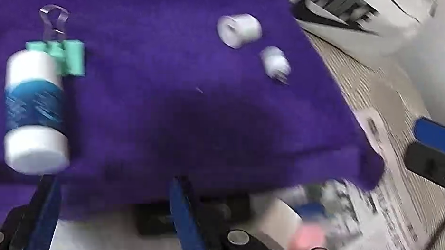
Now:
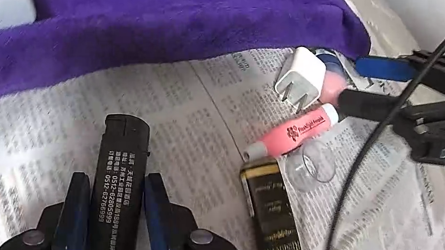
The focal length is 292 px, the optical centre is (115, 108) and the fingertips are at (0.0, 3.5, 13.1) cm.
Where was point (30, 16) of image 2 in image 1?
[63, 161]
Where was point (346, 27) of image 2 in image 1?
[363, 162]
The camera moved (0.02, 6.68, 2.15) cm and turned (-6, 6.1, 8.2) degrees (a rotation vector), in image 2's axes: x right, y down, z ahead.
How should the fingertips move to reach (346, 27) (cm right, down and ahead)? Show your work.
In image 1: (363, 162)
Lens distortion: too large to triangulate
Estimated depth ≈ 18.7 cm
Right of the camera ≈ 20.0 cm
Down from the camera ≈ -7.0 cm
Offset = (right, down, depth) - fingertips = (20.0, -7.0, 18.7) - (0.0, 3.5, 13.1) = (20.0, -10.5, 5.6) cm
Between the fingers? no
